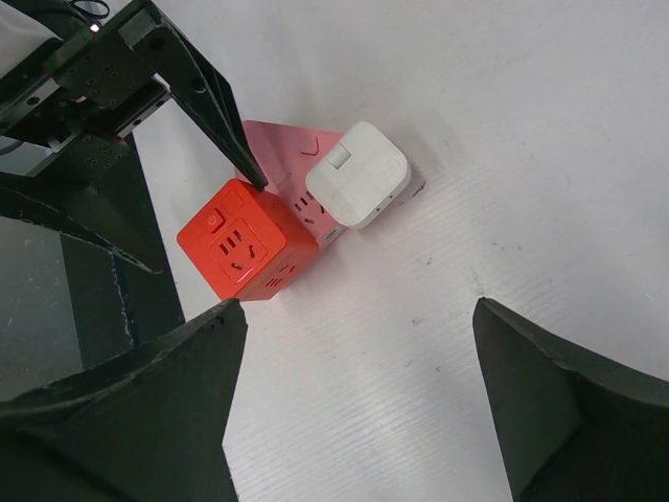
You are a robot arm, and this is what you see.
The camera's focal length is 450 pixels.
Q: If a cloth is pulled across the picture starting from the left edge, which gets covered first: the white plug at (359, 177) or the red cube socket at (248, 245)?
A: the red cube socket
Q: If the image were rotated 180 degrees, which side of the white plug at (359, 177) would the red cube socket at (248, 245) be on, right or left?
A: right
